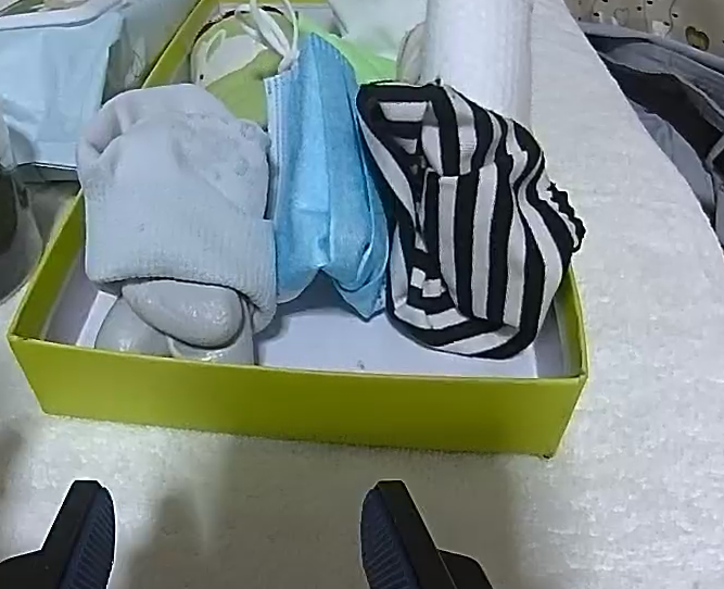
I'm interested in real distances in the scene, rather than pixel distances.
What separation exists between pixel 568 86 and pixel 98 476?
12.23 inches

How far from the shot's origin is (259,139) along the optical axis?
184mm

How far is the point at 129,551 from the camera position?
0.503 feet

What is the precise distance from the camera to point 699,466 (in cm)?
18.0

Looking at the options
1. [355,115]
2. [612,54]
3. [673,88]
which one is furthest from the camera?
[612,54]

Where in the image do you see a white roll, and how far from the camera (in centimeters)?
(481, 38), 20.3 centimeters

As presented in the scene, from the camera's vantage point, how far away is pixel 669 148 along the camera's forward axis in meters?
0.601

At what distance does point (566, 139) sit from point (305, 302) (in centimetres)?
16.9

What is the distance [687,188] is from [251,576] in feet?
0.835

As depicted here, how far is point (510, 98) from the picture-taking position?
20.7 centimetres

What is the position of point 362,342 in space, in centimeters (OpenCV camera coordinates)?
(0.0, 1.5, 20.5)

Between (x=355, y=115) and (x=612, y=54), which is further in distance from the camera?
(x=612, y=54)

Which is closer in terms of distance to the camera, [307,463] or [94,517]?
[94,517]

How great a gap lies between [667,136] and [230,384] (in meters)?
0.590

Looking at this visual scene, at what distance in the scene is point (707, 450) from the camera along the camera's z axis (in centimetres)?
18.5

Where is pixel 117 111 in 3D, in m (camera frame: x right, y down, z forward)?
(-0.068, -0.054, 0.178)

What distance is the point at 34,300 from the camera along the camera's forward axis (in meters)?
0.172

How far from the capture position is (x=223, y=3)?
1.183ft
